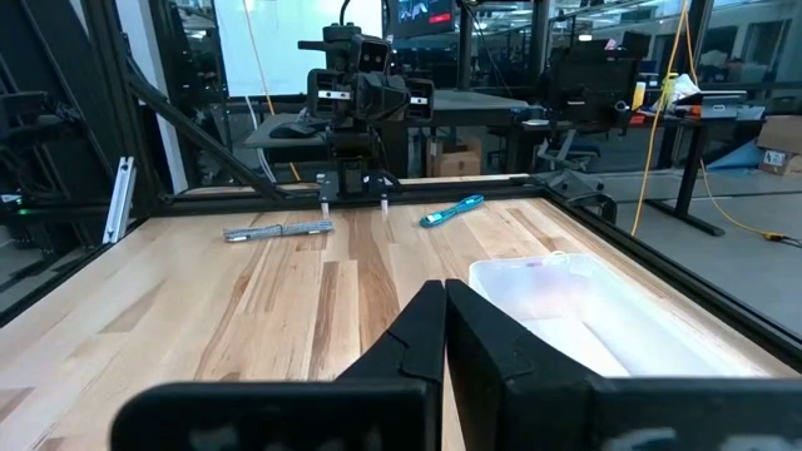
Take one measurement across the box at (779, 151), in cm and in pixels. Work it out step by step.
Real span ≈ 52.5 cm
Opposite edges: (779, 115), (779, 174)
Span in the image = 174 - 115 = 59 px
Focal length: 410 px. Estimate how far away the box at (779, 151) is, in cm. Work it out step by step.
Distance = focal length * real span / span in the image = 410 * 52.5 / 59 = 364.8 cm
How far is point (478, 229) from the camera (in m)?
0.635
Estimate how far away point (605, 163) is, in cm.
358.6
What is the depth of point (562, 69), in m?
2.266
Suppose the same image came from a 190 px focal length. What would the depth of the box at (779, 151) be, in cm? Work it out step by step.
Distance = focal length * real span / span in the image = 190 * 52.5 / 59 = 169.1 cm
